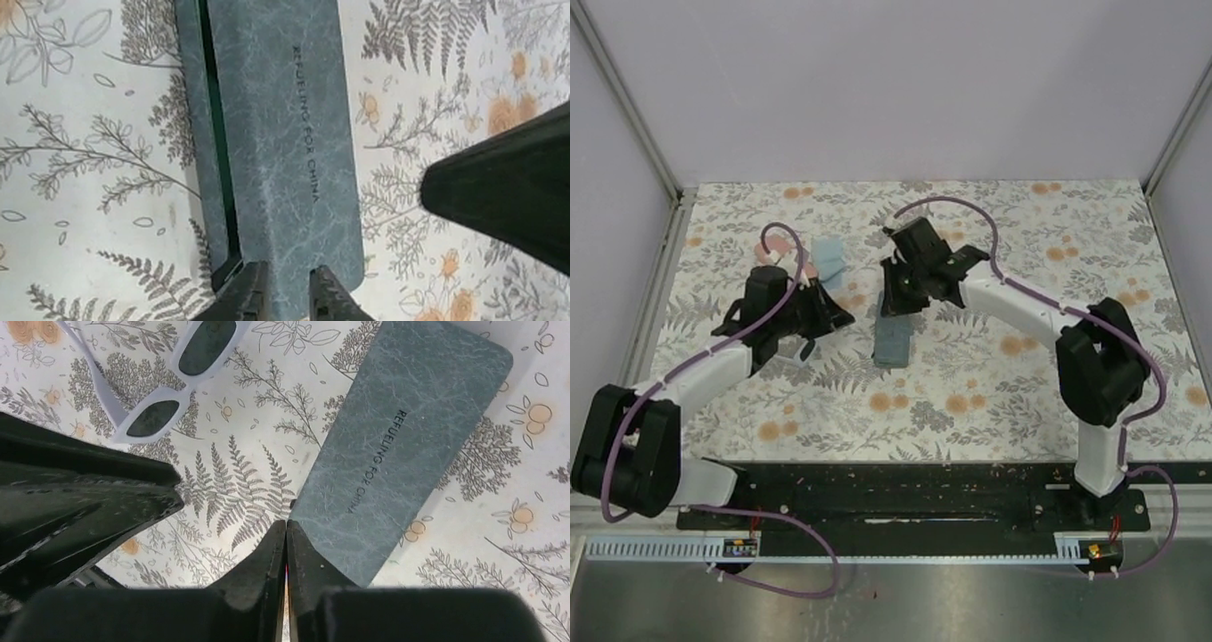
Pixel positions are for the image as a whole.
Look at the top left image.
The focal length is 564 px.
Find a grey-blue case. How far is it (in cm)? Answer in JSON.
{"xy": [271, 112], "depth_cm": 22.5}
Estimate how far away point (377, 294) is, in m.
0.339
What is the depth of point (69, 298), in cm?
21.7
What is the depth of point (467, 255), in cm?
40.4
